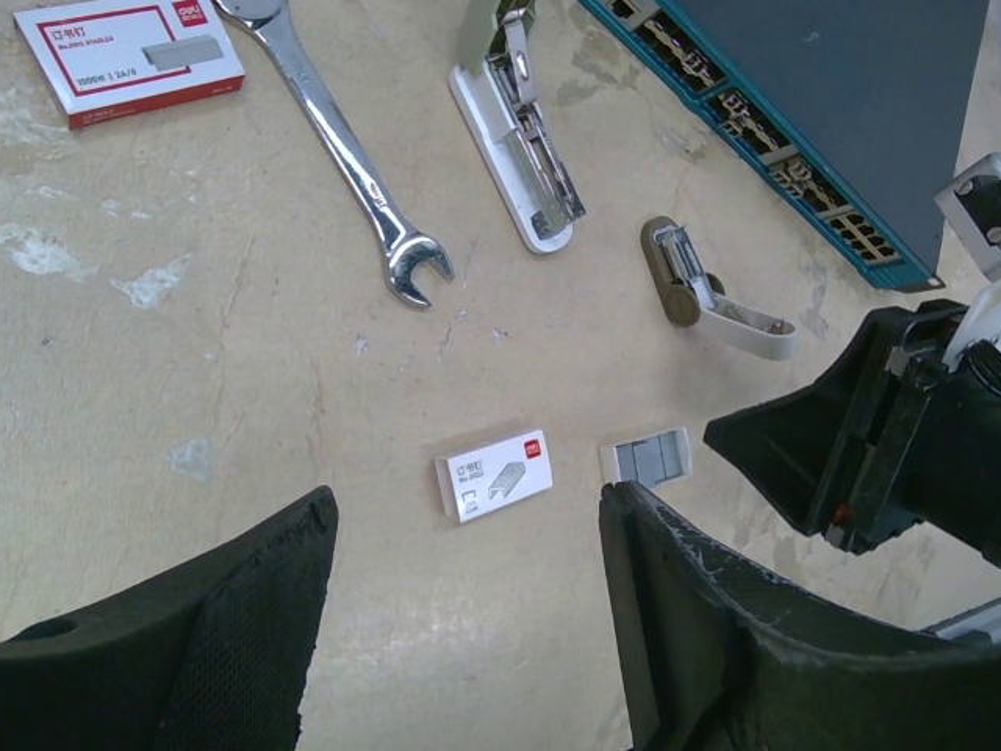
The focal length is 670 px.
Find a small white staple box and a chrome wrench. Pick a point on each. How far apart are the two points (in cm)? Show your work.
Small white staple box: at (498, 473), depth: about 31.9 cm
Chrome wrench: at (415, 246), depth: about 31.7 cm
Gap in the image plane: about 11.4 cm
Depth gap = 31.9 - 31.7 = 0.2 cm
Straight-line distance = sqrt(gap in the image plane^2 + depth gap^2) = sqrt(11.4^2 + 0.2^2) = 11.4 cm
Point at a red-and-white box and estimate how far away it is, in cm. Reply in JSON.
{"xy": [133, 55], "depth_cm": 25.0}
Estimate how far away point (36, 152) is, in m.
0.244
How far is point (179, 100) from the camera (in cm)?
26.7
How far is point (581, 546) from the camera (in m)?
0.364
